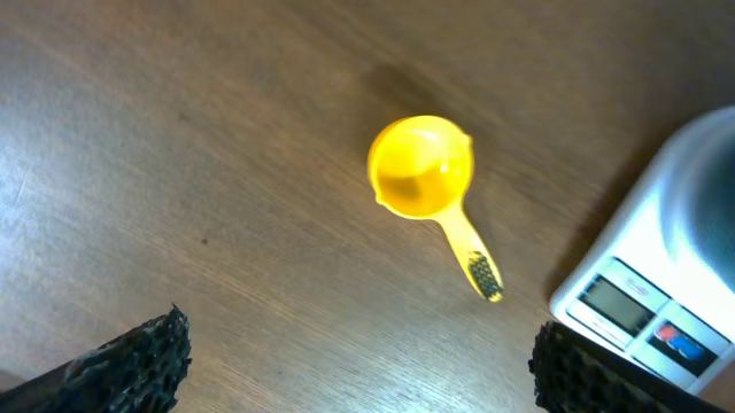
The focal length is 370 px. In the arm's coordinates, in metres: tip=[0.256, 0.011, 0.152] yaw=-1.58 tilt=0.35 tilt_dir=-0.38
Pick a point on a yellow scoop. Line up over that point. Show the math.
Yellow scoop: pixel (419, 160)
Where the gripper would land: (335, 223)
Error right in the picture ≈ 0.057 m
Error up in the picture ≈ 0.046 m
Picture right, in the arm's axes = (cos(yaw), sin(yaw)) = (cos(-1.58), sin(-1.58)) = (-0.009, -1.000)
Picture up, in the arm's axes = (-sin(yaw), cos(yaw)) = (1.000, -0.009)
Move = error right * picture right + error up * picture up = 0.057 * (-0.009, -1.000) + 0.046 * (1.000, -0.009) = (0.045, -0.057) m
Target = tip + move = (0.256, 0.011) + (0.045, -0.057) = (0.301, -0.046) m
Distance to move = sqrt(0.045^2 + (-0.057)^2) = 0.073 m
Lined up before moving (within 0.02 m)? 0.073 >= 0.02, so no
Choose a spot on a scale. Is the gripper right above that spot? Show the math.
Scale: pixel (644, 297)
Where the gripper would land: (335, 223)
Error right in the picture ≈ 0.236 m
Error up in the picture ≈ -0.056 m
Picture right, in the arm's axes = (cos(yaw), sin(yaw)) = (cos(-1.58), sin(-1.58)) = (-0.009, -1.000)
Picture up, in the arm's axes = (-sin(yaw), cos(yaw)) = (1.000, -0.009)
Move = error right * picture right + error up * picture up = 0.236 * (-0.009, -1.000) + (-0.056) * (1.000, -0.009) = (-0.058, -0.235) m
Target = tip + move = (0.256, 0.011) + (-0.058, -0.235) = (0.198, -0.224) m
Distance to move = sqrt((-0.058)^2 + (-0.235)^2) = 0.242 m
Lined up (within 0.02 m)? 0.242 >= 0.02, so no
